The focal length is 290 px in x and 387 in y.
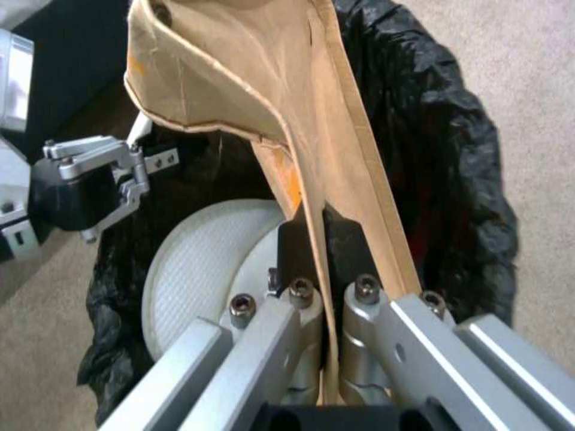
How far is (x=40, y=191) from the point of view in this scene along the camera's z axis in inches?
7.25

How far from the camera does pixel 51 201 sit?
0.18 meters

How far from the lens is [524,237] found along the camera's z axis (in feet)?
1.68

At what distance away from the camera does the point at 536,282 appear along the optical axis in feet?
1.57

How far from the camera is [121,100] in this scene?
71.8cm

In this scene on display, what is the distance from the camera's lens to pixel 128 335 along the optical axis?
0.23m

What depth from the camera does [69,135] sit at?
65.8 centimetres

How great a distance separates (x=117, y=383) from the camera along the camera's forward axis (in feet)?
0.69

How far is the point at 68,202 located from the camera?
7.35 inches
